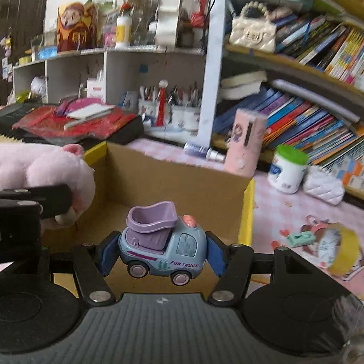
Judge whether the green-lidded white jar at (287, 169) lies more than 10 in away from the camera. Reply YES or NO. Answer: YES
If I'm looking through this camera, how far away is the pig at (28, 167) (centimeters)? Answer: roughly 10.6 cm
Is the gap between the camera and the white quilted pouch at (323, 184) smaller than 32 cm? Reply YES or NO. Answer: NO
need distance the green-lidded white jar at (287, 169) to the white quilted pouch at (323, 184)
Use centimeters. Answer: roughly 12.5 cm
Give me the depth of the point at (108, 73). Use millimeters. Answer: roughly 678 mm
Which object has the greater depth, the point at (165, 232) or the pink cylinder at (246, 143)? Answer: the pink cylinder at (246, 143)
